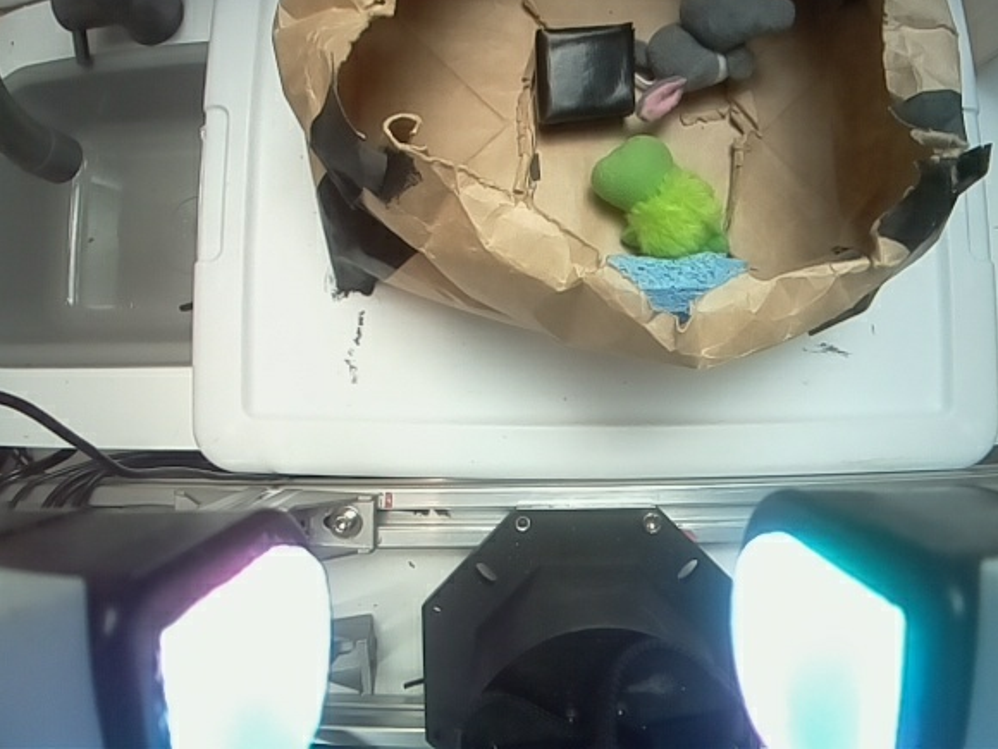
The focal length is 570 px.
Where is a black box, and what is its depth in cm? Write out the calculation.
Position in the image: (584, 71)
Edges: (535, 78), (634, 72)
Size in pixels = sqrt((634 - 535)^2 + (78 - 72)^2) = 99 px
Physical size ≈ 4.8 cm
Depth = focal length * physical size / size in pixels = 570 * 4.8 / 99 = 27.6 cm
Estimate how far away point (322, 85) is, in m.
0.168
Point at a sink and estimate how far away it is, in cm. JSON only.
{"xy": [83, 216], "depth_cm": 32.7}
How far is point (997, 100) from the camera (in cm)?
28.5
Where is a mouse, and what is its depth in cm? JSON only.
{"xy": [718, 31], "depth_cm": 25.4}
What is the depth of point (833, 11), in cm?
27.3
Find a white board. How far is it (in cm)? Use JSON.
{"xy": [554, 377], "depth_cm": 28.8}
